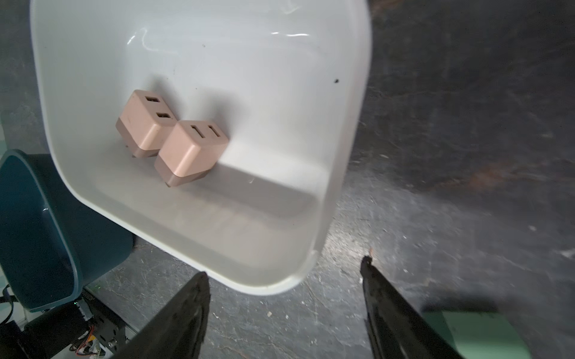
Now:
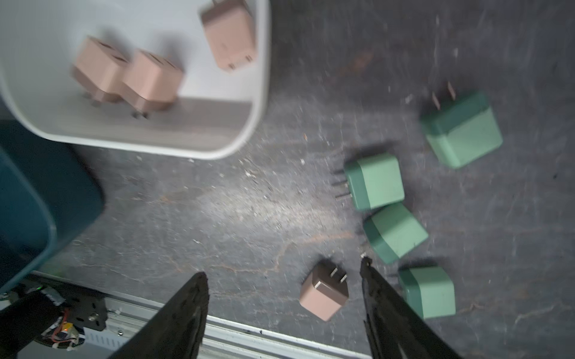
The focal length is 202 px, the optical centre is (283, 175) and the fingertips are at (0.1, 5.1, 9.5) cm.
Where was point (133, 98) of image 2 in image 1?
[166, 170]
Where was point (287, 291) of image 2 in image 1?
out of view
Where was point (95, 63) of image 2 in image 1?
[138, 120]
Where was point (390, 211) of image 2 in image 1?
out of view
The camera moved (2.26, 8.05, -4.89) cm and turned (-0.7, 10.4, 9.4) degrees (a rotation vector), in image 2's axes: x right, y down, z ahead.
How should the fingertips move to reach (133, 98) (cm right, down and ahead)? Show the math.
Match in image 1: (166, 170)
Lens distortion: small
Without the rotation = (166, 170) rotated by (0.7, -10.4, -9.4) degrees = (111, 192)
Shift in y = 192 - 98 = 94 px
Pixels from centre = 192 - 175 = 17 px
Depth = (focal length * move down - pixels from centre * move ahead) / shift = (202 * 8.05 - 17 * (-4.89)) / 94 = (1626.1 - (-83.13)) / 94 = 1709.23 / 94 = 18.2 cm
Right of the camera ~ -13.5 cm
Down from the camera ~ -6.5 cm
From the fingertips = (right, down, depth) - fingertips = (-13.5, -6.5, 18.2) - (0.1, 5.1, 9.5) = (-13.6, -11.6, 8.7) cm
Between the fingers? no
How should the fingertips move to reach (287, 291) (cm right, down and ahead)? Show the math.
Match in image 1: out of view, so can't triangulate
Depth by eye ~ 26.4 cm
Right of the camera ~ 0.6 cm
Down from the camera ~ 14.2 cm
From the fingertips = (right, down, depth) - fingertips = (0.6, 14.2, 26.4) - (0.1, 5.1, 9.5) = (0.5, 9.1, 16.9) cm
Between the fingers? no
